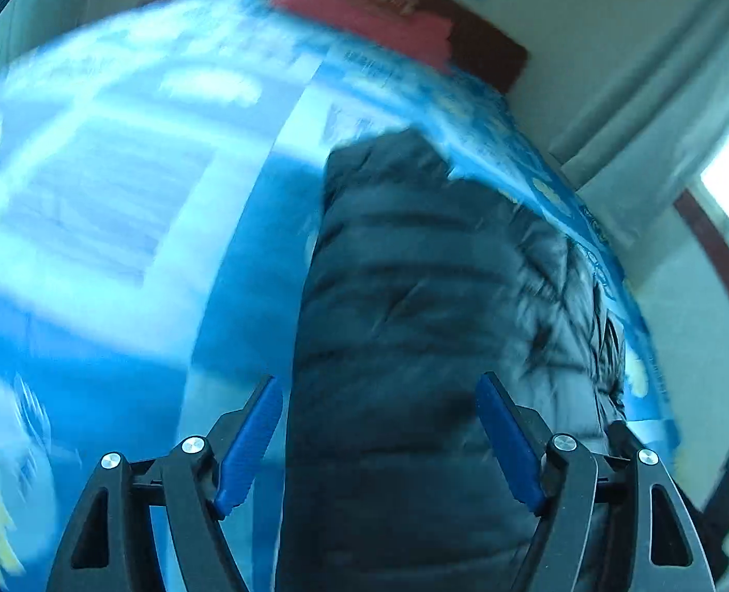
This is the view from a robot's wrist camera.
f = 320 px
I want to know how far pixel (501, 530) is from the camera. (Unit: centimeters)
About 8.5 centimeters
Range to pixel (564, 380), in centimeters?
About 13.9 centimeters
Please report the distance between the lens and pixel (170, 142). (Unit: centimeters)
About 22.0 centimeters
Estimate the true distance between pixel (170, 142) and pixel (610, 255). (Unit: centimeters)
About 94.2 centimeters
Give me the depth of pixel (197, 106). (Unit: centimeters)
About 26.3 centimeters
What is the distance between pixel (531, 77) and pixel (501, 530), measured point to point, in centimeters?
About 181.4 centimeters
